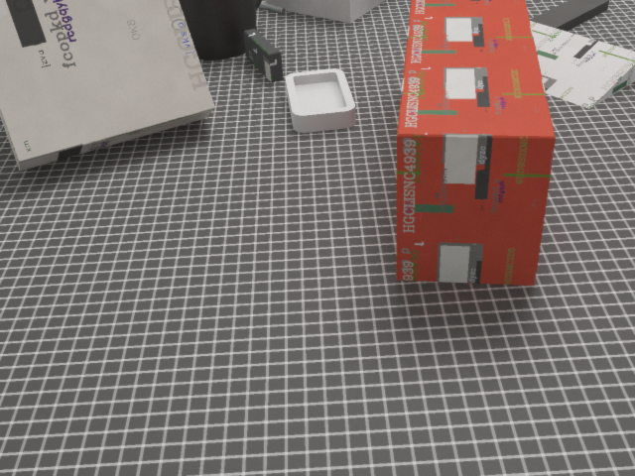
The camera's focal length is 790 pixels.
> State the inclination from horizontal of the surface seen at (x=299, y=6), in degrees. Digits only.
90
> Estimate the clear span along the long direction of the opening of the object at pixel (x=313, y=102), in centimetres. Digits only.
6.2
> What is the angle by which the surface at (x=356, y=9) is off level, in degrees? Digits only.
90
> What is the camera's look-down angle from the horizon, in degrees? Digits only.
36
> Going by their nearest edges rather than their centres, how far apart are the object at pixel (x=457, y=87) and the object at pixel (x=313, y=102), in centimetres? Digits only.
3.9
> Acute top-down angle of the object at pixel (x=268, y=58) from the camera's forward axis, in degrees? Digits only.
23
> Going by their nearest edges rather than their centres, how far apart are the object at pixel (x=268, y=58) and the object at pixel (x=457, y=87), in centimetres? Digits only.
10.6
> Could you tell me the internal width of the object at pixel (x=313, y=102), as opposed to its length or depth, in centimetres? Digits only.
3.5
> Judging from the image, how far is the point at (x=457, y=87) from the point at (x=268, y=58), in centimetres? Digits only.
25.4
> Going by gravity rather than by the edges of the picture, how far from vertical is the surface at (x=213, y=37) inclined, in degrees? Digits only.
3
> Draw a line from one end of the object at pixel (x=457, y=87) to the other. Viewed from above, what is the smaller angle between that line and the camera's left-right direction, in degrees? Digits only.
82
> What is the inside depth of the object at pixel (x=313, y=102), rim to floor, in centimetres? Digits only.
0.8
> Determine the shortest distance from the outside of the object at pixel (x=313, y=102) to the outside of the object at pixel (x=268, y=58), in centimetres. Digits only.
2.0
